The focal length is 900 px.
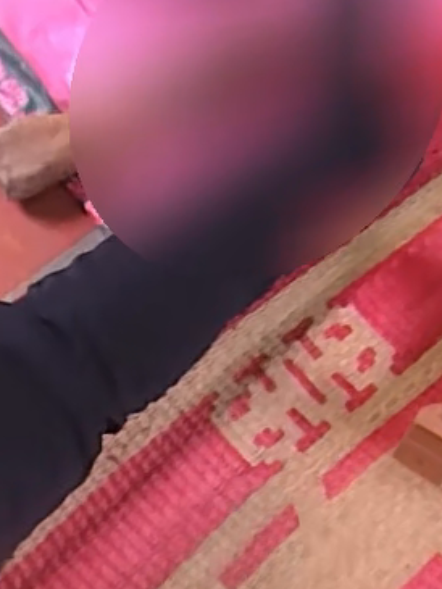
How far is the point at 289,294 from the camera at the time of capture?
0.688m

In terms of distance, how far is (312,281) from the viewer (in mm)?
694

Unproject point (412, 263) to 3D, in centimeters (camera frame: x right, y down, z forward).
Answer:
(14.6, -2.2, 68.8)

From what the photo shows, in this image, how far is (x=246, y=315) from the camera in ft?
2.210

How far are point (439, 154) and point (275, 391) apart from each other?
266 mm

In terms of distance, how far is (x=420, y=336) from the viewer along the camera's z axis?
670mm

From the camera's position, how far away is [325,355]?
0.658 meters

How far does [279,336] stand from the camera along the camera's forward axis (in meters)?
0.670

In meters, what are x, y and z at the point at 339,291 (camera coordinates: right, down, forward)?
(0.091, -0.001, 0.687)

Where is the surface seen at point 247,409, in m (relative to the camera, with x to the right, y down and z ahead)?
(0.019, 0.082, 0.635)

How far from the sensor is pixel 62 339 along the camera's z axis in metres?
0.525

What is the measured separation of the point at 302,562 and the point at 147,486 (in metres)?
0.118

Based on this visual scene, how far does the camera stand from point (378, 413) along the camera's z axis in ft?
2.134

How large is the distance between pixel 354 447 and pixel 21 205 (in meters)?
0.322

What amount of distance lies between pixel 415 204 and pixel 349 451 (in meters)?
0.215

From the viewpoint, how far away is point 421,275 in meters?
0.685
